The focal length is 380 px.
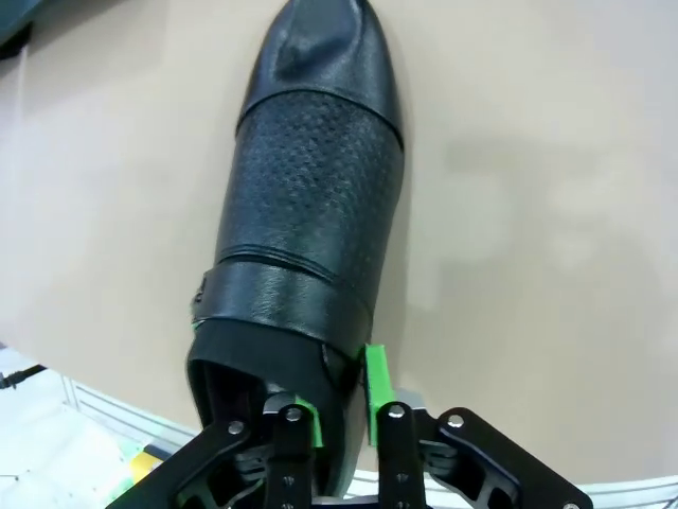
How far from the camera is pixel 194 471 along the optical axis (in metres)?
0.081

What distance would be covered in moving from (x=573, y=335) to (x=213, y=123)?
24.0 centimetres

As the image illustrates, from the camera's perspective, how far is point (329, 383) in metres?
0.118

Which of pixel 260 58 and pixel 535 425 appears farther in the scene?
pixel 535 425

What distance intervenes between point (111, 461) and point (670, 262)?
0.720 metres

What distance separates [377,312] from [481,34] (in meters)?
0.158

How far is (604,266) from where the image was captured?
16.8 cm

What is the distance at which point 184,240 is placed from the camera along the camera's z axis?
238 millimetres

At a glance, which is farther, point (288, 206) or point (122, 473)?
point (122, 473)

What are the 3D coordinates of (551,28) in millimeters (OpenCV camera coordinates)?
(108, -119, 150)

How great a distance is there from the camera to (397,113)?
0.164m

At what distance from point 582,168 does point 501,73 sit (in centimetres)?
6.2

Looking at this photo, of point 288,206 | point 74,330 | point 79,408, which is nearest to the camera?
point 288,206

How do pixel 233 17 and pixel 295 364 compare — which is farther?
pixel 233 17

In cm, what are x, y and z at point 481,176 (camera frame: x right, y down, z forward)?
(7.0, -4.2, 17.9)

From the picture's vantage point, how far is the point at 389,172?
0.528 feet

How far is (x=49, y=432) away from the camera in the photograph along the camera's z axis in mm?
508

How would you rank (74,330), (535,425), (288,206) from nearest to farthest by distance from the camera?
(288,206) < (535,425) < (74,330)

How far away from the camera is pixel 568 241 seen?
0.172m

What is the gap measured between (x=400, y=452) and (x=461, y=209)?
0.130m

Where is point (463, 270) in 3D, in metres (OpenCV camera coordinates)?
(0.063, 0.005, 0.191)

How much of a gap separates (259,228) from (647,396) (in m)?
0.238

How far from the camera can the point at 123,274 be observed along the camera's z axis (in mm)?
263
